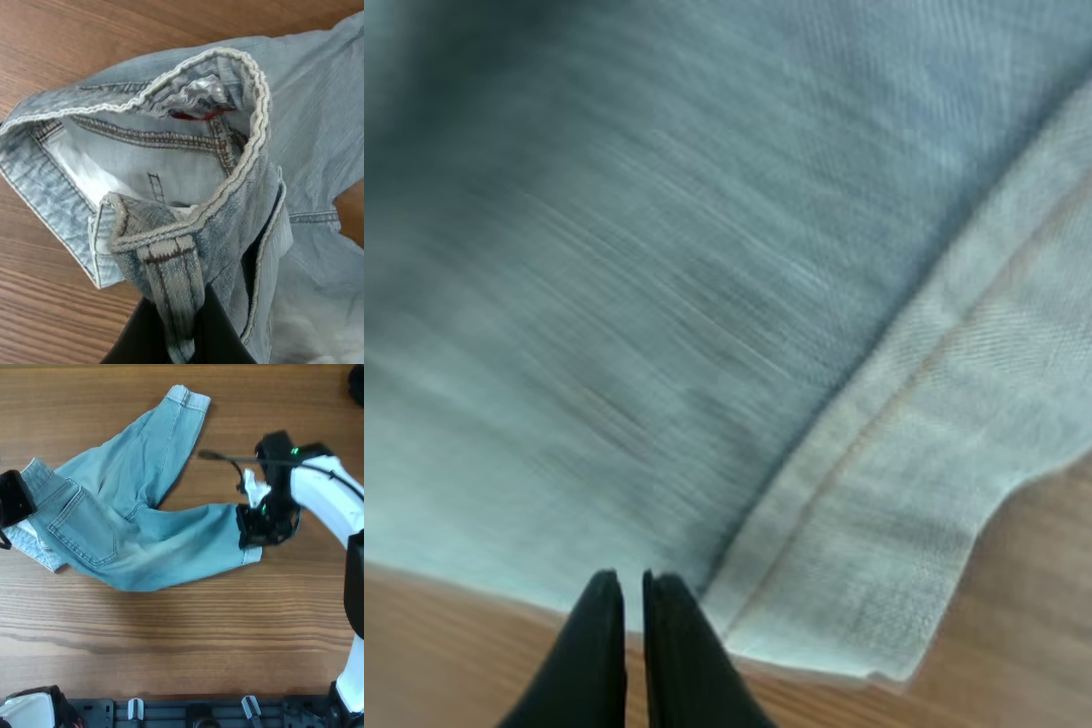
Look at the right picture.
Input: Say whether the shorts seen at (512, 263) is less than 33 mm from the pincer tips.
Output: Nope
